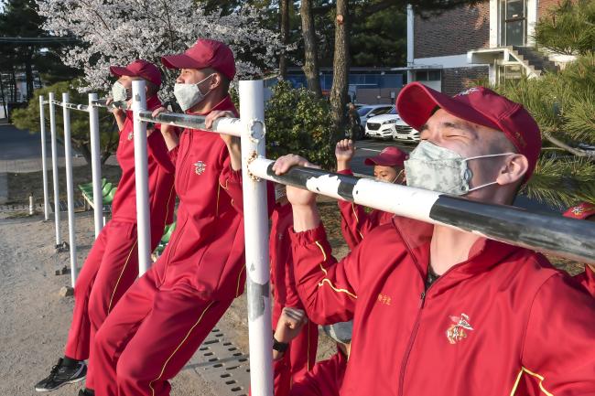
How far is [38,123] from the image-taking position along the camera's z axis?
54.1ft

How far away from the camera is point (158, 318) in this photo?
119 inches

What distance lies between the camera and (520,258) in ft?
5.21

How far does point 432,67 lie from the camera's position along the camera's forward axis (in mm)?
34438

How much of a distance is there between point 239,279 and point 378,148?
65.7ft

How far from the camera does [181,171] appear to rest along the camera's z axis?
3389mm

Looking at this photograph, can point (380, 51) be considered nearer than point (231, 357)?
No

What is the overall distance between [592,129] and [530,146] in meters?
3.10

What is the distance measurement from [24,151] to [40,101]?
17821 millimetres

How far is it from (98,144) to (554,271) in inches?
155

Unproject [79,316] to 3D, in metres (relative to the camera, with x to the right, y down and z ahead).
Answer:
(-1.38, 0.75, 4.46)

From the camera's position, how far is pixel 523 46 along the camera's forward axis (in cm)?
2553

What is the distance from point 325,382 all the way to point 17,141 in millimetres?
30850

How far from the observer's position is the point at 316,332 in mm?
3887

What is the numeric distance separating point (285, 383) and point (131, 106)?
1.59 m

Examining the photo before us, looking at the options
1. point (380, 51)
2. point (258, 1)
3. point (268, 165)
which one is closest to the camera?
point (268, 165)

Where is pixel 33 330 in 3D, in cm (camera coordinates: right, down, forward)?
(-214, 107, 572)

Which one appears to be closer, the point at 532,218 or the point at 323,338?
the point at 532,218

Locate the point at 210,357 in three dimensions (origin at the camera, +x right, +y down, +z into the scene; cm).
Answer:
(-63, 115, 511)

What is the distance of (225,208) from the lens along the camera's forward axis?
3197mm

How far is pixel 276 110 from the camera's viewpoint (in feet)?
32.7

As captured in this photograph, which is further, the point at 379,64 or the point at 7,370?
the point at 379,64

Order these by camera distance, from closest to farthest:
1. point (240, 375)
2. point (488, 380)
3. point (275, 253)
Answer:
point (488, 380) → point (275, 253) → point (240, 375)
